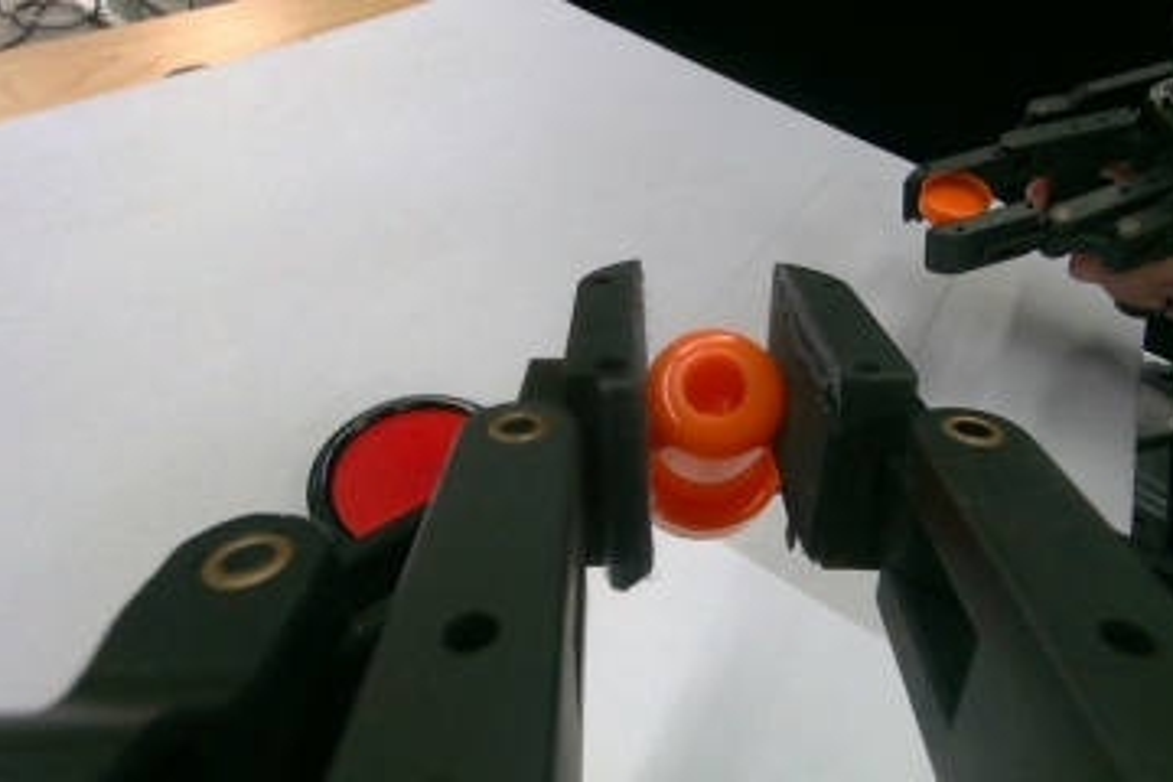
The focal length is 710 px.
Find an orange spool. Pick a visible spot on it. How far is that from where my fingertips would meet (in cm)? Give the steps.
Where the fingertips would meet: pixel (689, 360), depth: about 10.8 cm
Orange spool: pixel (711, 376), depth: about 10.2 cm
Forward = object depth - fingertip depth = 10.2 - 10.8 = -0.6 cm
Right of the fingertips: about 0.3 cm
Down from the fingertips: about 0.2 cm
Total distance = sqrt(forward^2 + right^2 + down^2) = sqrt((-0.6)^2 + 0.3^2 + 0.2^2) = 0.7 cm
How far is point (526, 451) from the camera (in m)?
0.07
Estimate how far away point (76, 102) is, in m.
0.32
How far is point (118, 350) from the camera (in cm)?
24.1
